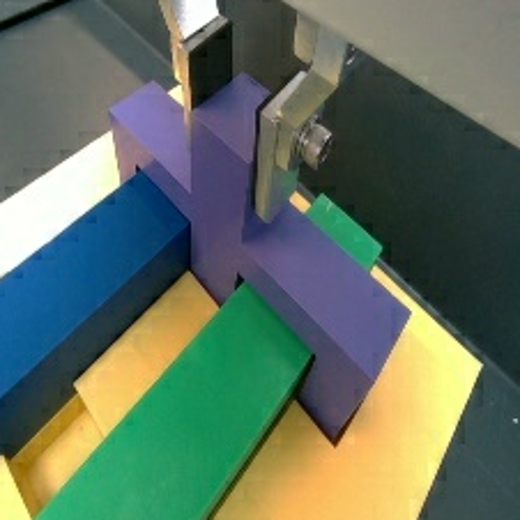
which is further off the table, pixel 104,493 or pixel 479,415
pixel 104,493
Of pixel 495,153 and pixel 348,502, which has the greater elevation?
pixel 495,153
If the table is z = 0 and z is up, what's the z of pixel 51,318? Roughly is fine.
80 millimetres
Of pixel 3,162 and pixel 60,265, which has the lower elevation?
pixel 3,162
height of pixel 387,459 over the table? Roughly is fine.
54 millimetres
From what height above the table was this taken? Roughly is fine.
216 millimetres
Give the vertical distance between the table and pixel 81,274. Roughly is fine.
80 millimetres
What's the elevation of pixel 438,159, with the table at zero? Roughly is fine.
67 millimetres
